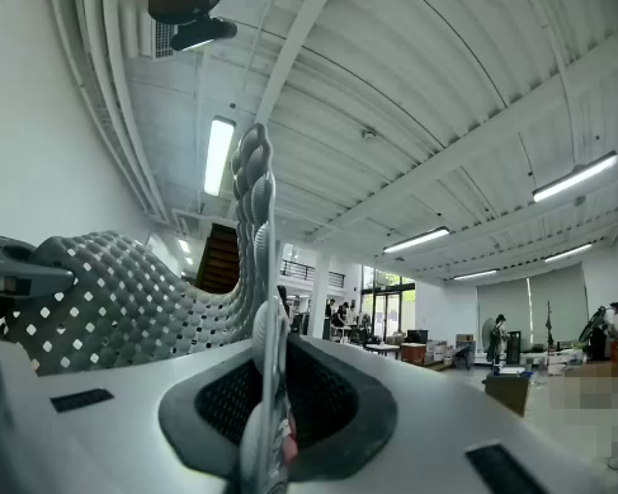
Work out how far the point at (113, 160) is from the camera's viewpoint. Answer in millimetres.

Looks like 1450 mm.

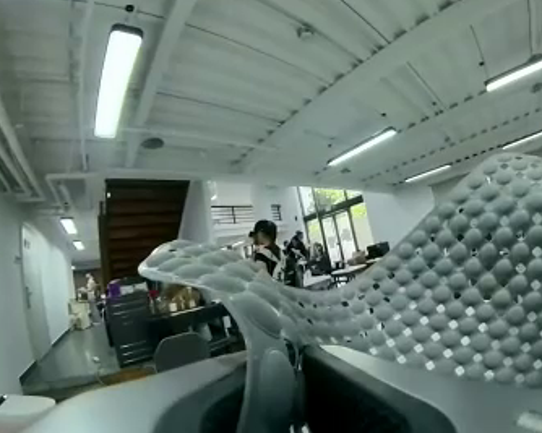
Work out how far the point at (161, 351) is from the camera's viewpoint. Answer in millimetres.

Looks like 1586 mm.

